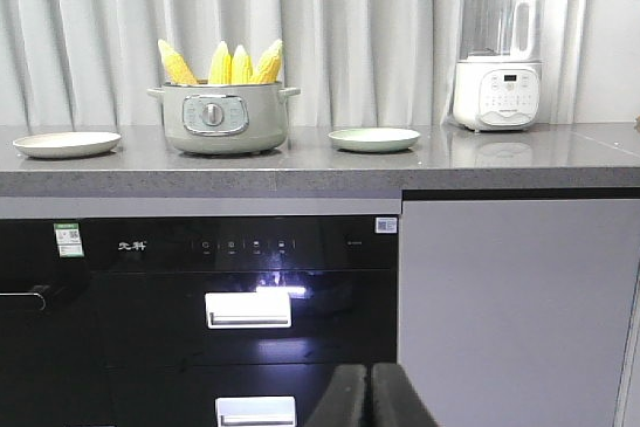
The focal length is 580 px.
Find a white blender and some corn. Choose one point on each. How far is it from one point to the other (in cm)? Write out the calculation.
White blender: pixel (496, 81), depth: about 140.1 cm
Corn: pixel (174, 63), depth: about 116.5 cm
Gap across the image: about 69.2 cm
Depth gap = 140.1 - 116.5 = 23.6 cm
Distance = sqrt(gap across the image^2 + depth gap^2) = sqrt(69.2^2 + 23.6^2) = 73.1 cm
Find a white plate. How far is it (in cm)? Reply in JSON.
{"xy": [55, 145], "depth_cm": 121.9}
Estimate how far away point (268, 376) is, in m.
1.204
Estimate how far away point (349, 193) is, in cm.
106.4
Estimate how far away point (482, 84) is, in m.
1.404
